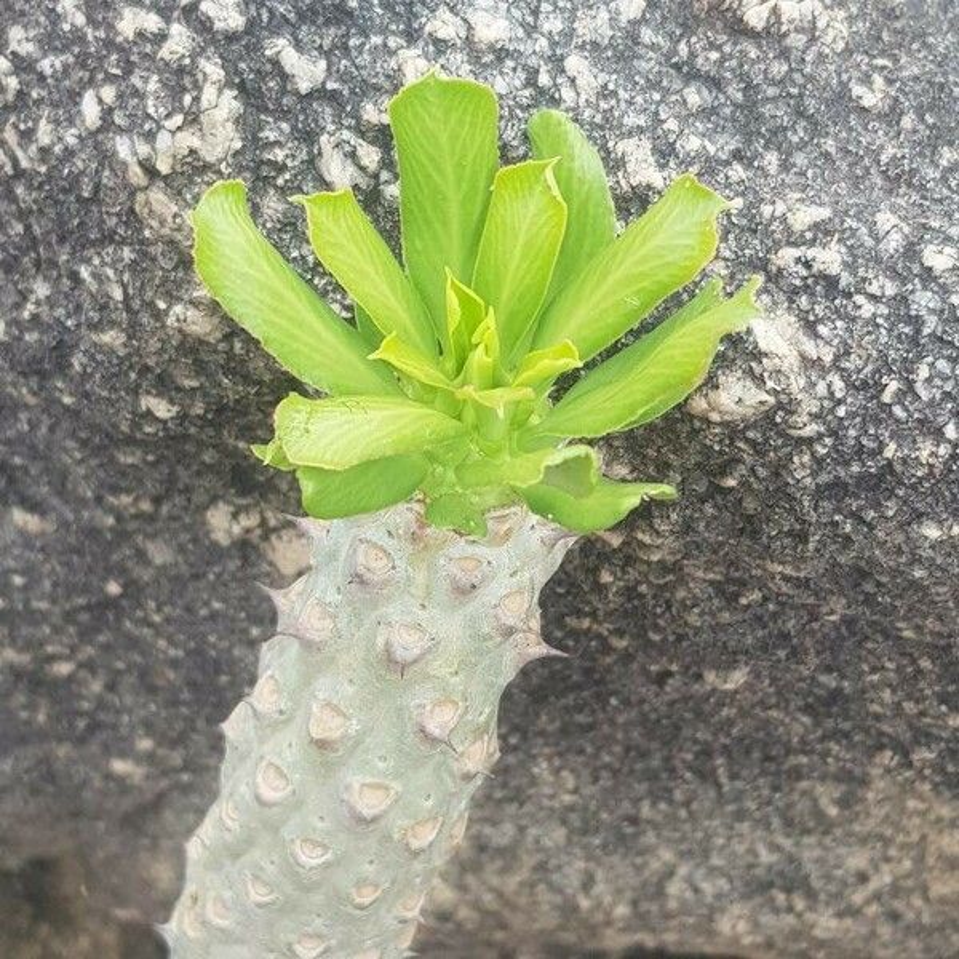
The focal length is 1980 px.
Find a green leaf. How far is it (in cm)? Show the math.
Location: (441, 179)
Endpoints: (438, 333), (448, 80)
Size in pixels = sqrt((448 - 438)**2 + (333 - 80)**2) = 253 px
Actual size ~ 4.6 cm
Depth = focal length * actual size / size in pixels = 1980 * 4.6 / 253 = 36.0 cm
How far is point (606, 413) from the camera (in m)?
0.356
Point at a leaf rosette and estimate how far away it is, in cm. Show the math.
Location: (475, 322)
Endpoints: (254, 336), (753, 302)
Size in pixels = sqrt((753 - 254)**2 + (336 - 302)**2) = 500 px
Actual size ~ 9.0 cm
Depth = focal length * actual size / size in pixels = 1980 * 9.0 / 500 = 35.6 cm
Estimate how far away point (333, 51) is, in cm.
40.8
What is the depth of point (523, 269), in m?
0.354
